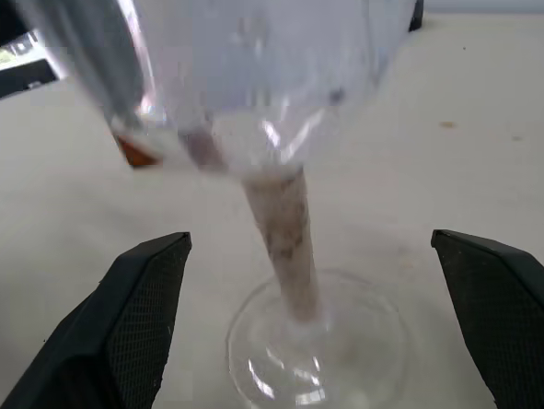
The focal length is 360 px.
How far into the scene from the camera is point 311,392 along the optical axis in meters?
0.120

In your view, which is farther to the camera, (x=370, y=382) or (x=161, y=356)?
(x=370, y=382)

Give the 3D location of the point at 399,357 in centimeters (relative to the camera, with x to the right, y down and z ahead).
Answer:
(4.3, 5.3, 12.3)

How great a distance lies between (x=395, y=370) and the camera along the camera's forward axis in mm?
120

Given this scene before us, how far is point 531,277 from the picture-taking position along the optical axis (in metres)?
0.068

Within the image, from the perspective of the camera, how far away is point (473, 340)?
0.264 ft

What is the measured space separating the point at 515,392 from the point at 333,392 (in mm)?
64

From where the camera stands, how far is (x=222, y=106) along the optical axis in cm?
7.9

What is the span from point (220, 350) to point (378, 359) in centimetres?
5.8

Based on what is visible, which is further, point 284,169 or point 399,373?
point 399,373

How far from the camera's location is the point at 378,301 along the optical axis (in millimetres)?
141

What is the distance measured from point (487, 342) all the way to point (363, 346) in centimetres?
6.0

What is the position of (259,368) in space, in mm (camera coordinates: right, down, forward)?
(-5, 59, 130)

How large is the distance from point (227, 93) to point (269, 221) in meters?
0.035

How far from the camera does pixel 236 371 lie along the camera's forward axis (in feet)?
0.426

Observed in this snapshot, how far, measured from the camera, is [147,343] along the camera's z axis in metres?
0.069

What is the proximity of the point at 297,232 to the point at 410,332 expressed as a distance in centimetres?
6.4

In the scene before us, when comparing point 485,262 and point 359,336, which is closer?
point 485,262

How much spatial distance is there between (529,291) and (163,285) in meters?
0.072

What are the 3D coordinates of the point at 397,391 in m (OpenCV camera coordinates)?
(0.040, 0.060, 0.114)

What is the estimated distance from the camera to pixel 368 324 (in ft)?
0.444

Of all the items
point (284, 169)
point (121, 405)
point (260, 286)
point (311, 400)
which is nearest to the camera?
point (121, 405)

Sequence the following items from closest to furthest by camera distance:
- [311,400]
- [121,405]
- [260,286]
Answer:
[121,405] → [311,400] → [260,286]
